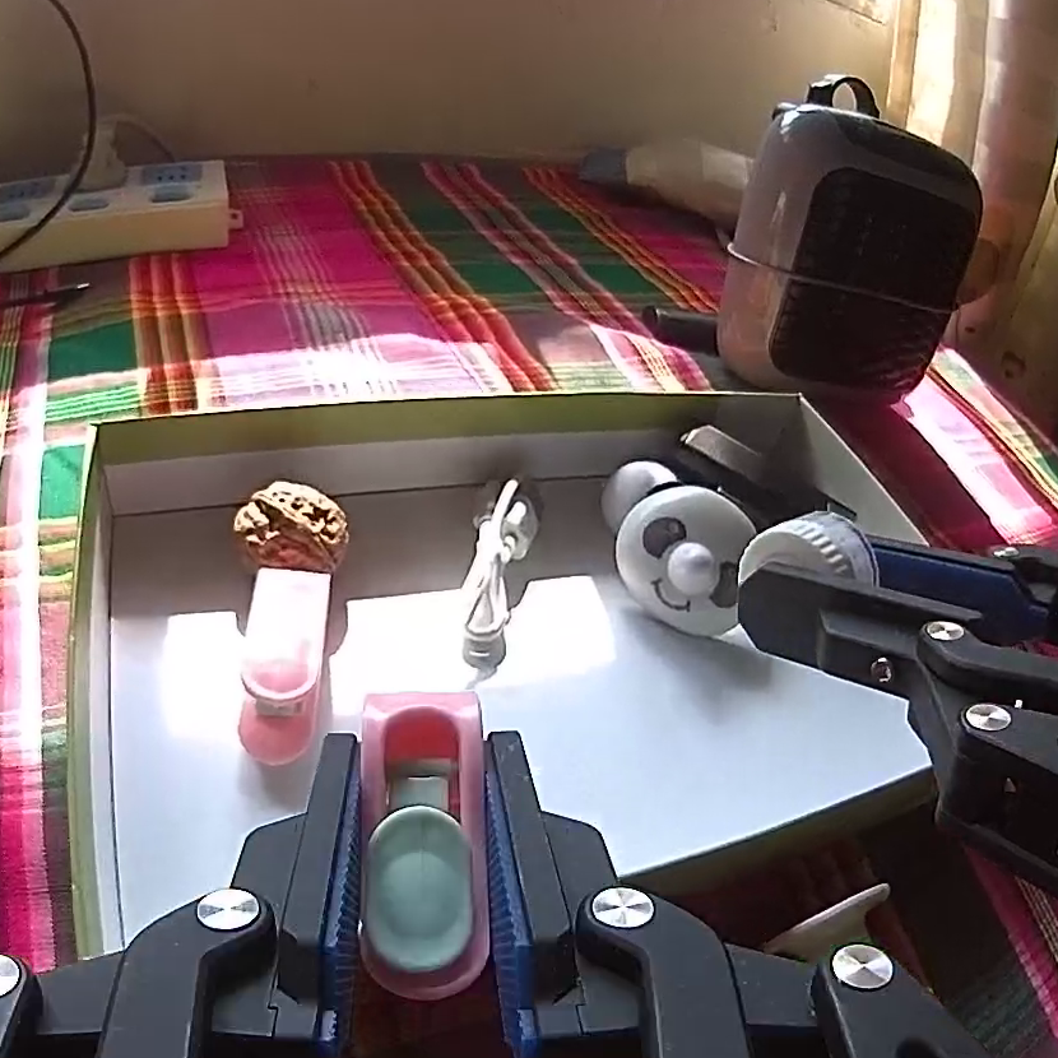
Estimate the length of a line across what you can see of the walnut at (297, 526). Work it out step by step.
True size ≈ 3.0 cm
Opposite edges: (234, 520), (348, 532)
Size in pixels = √((348 − 234)² + (532 − 520)²) = 115 px
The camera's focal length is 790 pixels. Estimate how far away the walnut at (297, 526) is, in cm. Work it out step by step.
Distance = focal length × true size ÷ size in pixels = 790 × 3.0 ÷ 115 = 20.6 cm
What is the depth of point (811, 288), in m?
0.280
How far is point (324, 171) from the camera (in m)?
0.456
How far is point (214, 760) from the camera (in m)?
0.173
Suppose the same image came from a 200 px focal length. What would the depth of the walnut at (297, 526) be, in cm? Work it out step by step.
Distance = focal length × true size ÷ size in pixels = 200 × 3.0 ÷ 115 = 5.2 cm
